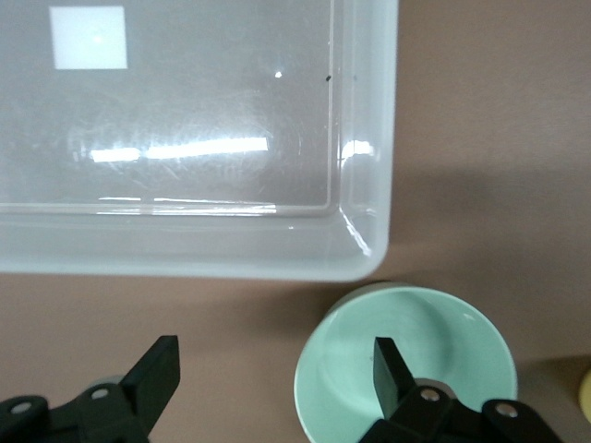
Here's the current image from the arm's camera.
Looking at this photo, what's the depth of the surface at 120,114 in inches?
8.7

Find the real distance, not the image one, between the surface at 34,96 and the surface at 101,127. Measure in inches.
1.8

Guess how far the surface at 171,310 is from the lens. Measure in inches.
9.5

From this vantage point, how far off is the surface at 101,127 in inches?
8.8

